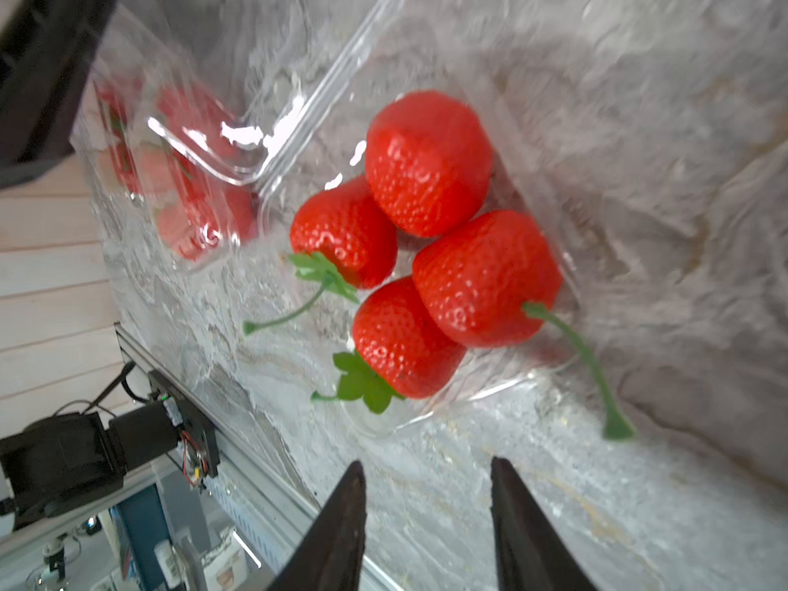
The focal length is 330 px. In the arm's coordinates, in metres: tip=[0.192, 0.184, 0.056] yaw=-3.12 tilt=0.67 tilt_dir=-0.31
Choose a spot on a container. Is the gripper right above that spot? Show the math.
Container: pixel (403, 56)
Spot straight below the gripper: (506, 401)
Offset right in the picture ≈ -0.049 m
Offset up in the picture ≈ 0.122 m
Picture right, in the arm's axes = (cos(yaw), sin(yaw)) = (cos(-3.12), sin(-3.12)) = (-1.000, -0.022)
Picture up, in the arm's axes = (-sin(yaw), cos(yaw)) = (0.022, -1.000)
Move = offset right × picture right + offset up × picture up = -0.049 × (-1.000, -0.022) + 0.122 × (0.022, -1.000) = (0.052, -0.121) m
Target = tip + move = (0.192, 0.184) + (0.052, -0.121) = (0.244, 0.063) m
Length of the move = √(0.052² + (-0.121)²) = 0.132 m
Lined up (within 0.02 m)? 0.132 ≥ 0.02, so no
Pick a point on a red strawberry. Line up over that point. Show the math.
Red strawberry: pixel (340, 226)
Spot straight below the gripper: (506, 401)
Offset right in the picture ≈ -0.046 m
Offset up in the picture ≈ 0.064 m
Picture right, in the arm's axes = (cos(yaw), sin(yaw)) = (cos(-3.12), sin(-3.12)) = (-1.000, -0.022)
Picture up, in the arm's axes = (-sin(yaw), cos(yaw)) = (0.022, -1.000)
Move = offset right × picture right + offset up × picture up = -0.046 × (-1.000, -0.022) + 0.064 × (0.022, -1.000) = (0.047, -0.063) m
Target = tip + move = (0.192, 0.184) + (0.047, -0.063) = (0.239, 0.121) m
Length of the move = √(0.047² + (-0.063)²) = 0.079 m
Already lined up (within 0.02 m)? 0.079 ≥ 0.02, so no
